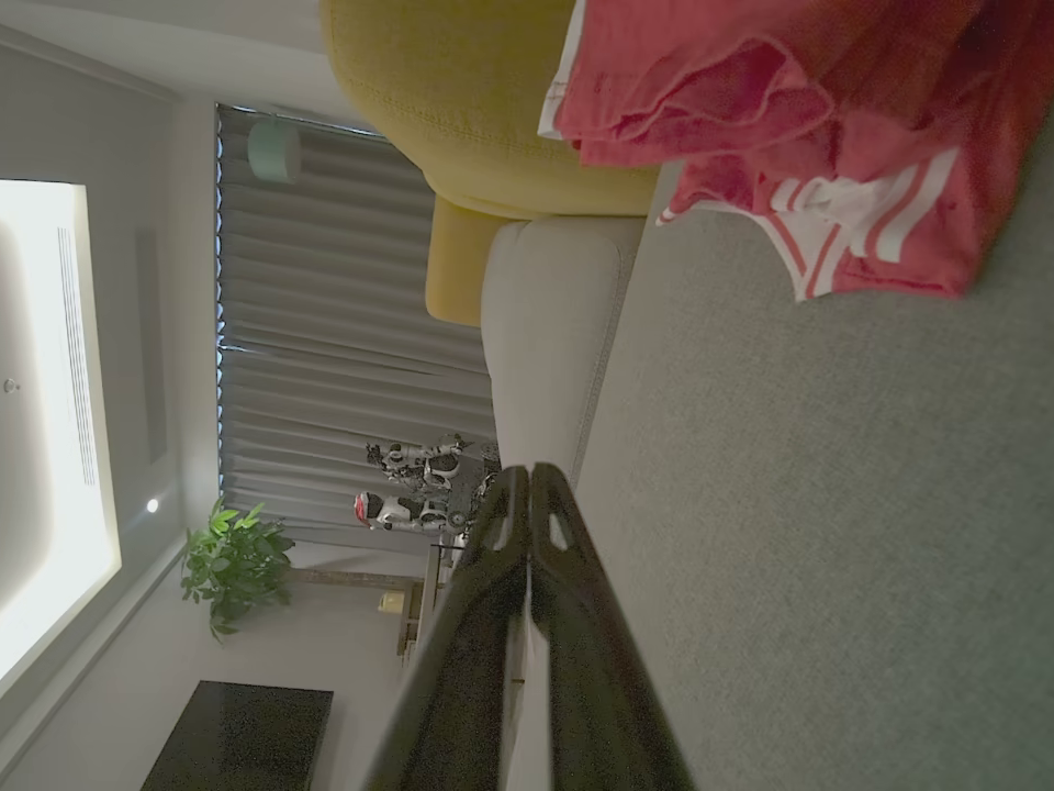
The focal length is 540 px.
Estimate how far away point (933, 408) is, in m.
0.142
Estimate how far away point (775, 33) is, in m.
0.096
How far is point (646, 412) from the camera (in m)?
0.320
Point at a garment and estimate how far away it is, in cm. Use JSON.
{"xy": [823, 78], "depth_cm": 10.6}
